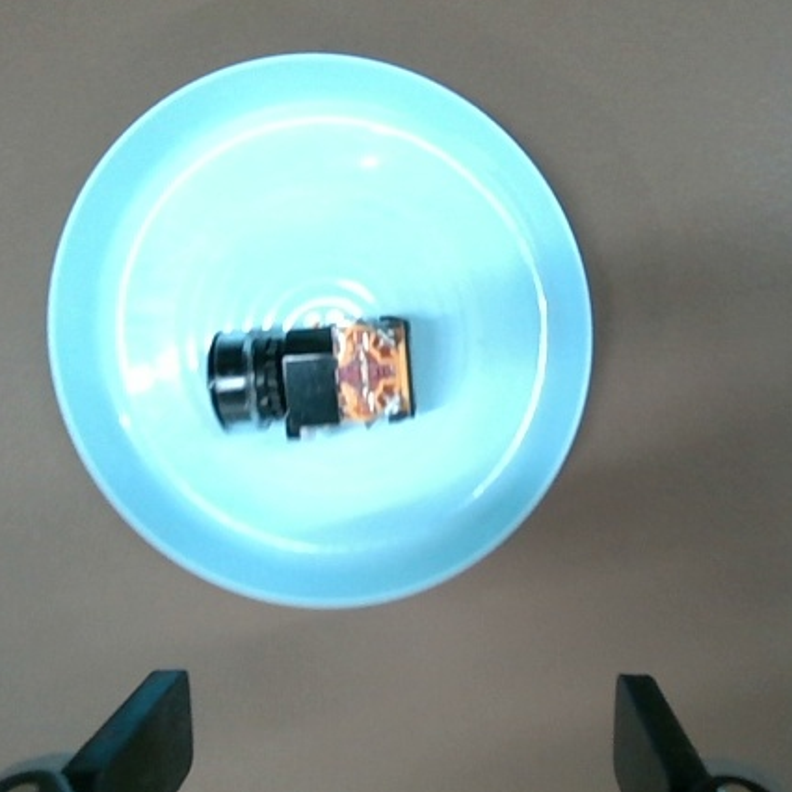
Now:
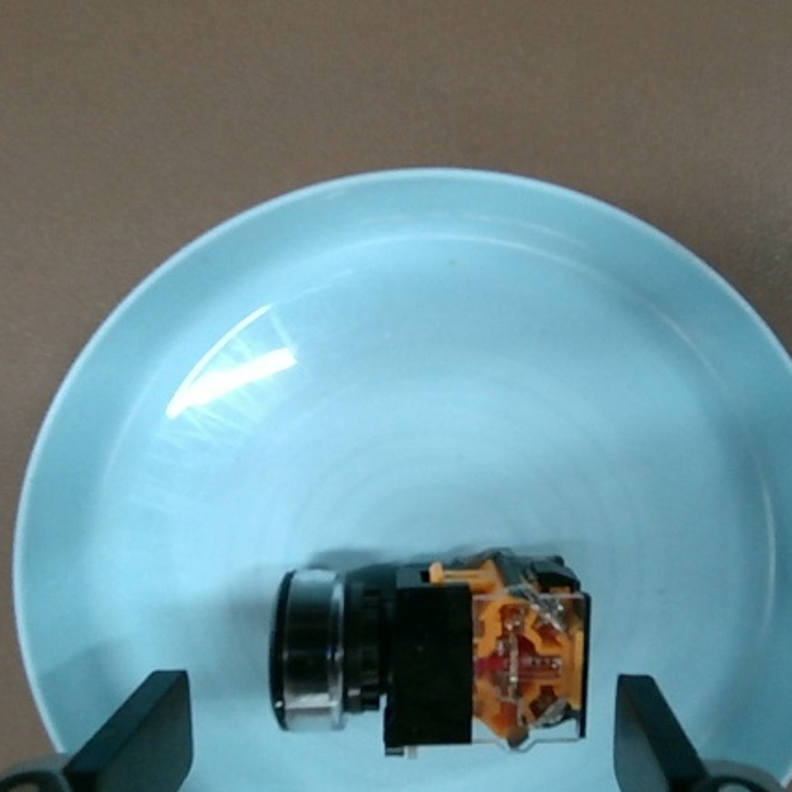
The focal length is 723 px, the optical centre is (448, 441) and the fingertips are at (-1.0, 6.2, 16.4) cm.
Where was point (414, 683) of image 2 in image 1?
[299, 387]
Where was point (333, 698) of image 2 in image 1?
[251, 408]
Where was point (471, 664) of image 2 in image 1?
[334, 372]
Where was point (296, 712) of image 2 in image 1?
[230, 417]
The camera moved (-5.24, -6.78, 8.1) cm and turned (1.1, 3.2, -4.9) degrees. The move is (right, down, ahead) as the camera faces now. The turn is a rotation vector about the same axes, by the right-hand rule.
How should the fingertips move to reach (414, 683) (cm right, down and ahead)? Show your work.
Match in image 1: (299, 387)
Lens distortion: small
Corrected for the turn = (299, 387) rotated by (-1.1, -3.2, 4.9) degrees = (261, 386)
Parallax in y = 386 - 683 = -297 px
Pixels from centre = 386 - 441 = -55 px
Depth = (focal length * move down - pixels from centre * move ahead) / parallax = (723 * (-6.78) - (-55) * 8.1) / (-297) = (-4901.94 - (-445.5)) / (-297) = -4456.44 / (-297) = 15.0 cm
Right of the camera = (x - centre x) * depth / focal length = (414 - 448) * 15.0 / 723 = -0.7 cm
Down from the camera = (y - centre y) * depth / focal length = (683 - 441) * 15.0 / 723 = 5.0 cm
Offset = (right, down, depth) - fingertips = (-0.7, 5.0, 15.0) - (-1.0, 6.2, 16.4) = (0.3, -1.2, -1.4) cm
Would the fingertips close on that exact spot? maybe
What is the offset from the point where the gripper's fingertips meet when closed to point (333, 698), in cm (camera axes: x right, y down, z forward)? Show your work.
Match in image 1: (251, 408)
Lens distortion: small
Corrected for the turn = (251, 408) rotated by (-1.1, -3.2, 4.9) degrees = (210, 403)
Parallax in y = 403 - 698 = -295 px
Pixels from centre = 403 - 441 = -38 px
Depth = (focal length * move down - pixels from centre * move ahead) / parallax = (723 * (-6.78) - (-38) * 8.1) / (-295) = (-4901.94 - (-307.8)) / (-295) = -4594.14 / (-295) = 15.6 cm
Right of the camera = (x - centre x) * depth / focal length = (333 - 448) * 15.6 / 723 = -2.5 cm
Down from the camera = (y - centre y) * depth / focal length = (698 - 441) * 15.6 / 723 = 5.5 cm
Offset = (right, down, depth) - fingertips = (-2.5, 5.5, 15.6) - (-1.0, 6.2, 16.4) = (-1.5, -0.7, -0.8) cm
Would the fingertips close on that exact spot? yes
